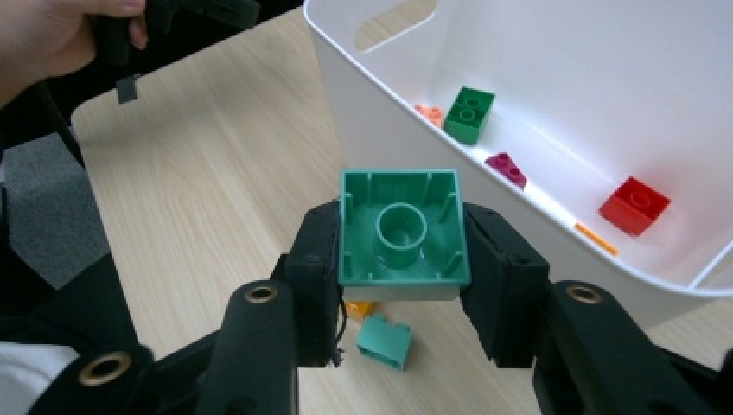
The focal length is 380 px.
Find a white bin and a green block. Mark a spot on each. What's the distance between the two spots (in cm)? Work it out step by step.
White bin: at (607, 73), depth ≈ 26.9 cm
Green block: at (403, 253), depth ≈ 9.1 cm
Offset across the image ≈ 19.7 cm
Depth offset = 26.9 - 9.1 = 17.8 cm
Distance = √(offset across the image² + depth offset²) = √(19.7² + 17.8²) = 26.6 cm
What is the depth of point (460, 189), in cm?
17.5
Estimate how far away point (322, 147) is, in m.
0.361
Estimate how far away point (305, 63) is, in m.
0.437
